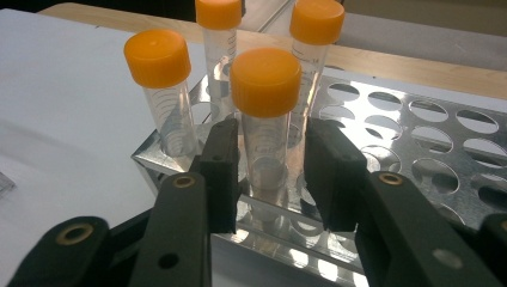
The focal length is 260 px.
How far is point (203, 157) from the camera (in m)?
0.08
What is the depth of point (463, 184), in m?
0.11
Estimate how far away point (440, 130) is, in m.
0.13
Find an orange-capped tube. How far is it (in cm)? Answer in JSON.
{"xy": [267, 68], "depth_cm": 7.2}
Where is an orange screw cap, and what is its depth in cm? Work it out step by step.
Location: (317, 14)
Opposite edges: (291, 22), (342, 22)
Apparent size = 342 − 291 = 51 px
Actual size ≈ 2.0 cm
Depth = focal length × actual size / apparent size = 260 × 2.0 / 51 = 10.2 cm
